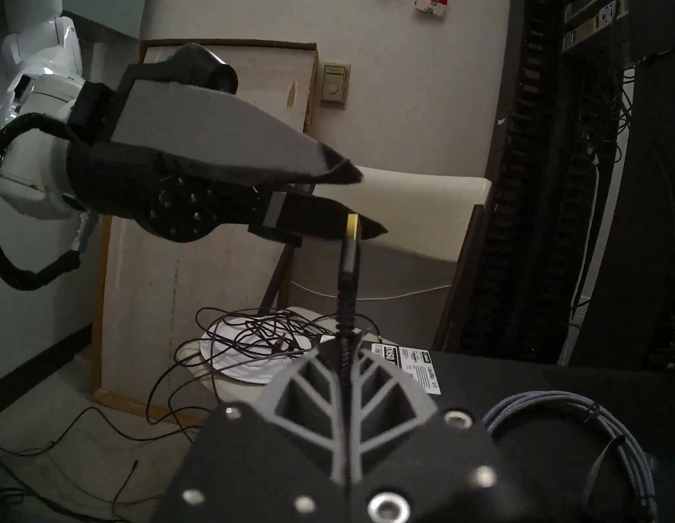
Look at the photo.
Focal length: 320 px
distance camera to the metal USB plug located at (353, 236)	12 centimetres
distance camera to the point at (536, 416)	24 centimetres
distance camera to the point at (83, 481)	69 centimetres
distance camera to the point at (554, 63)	81 centimetres
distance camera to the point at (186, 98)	10 centimetres
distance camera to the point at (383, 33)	96 centimetres
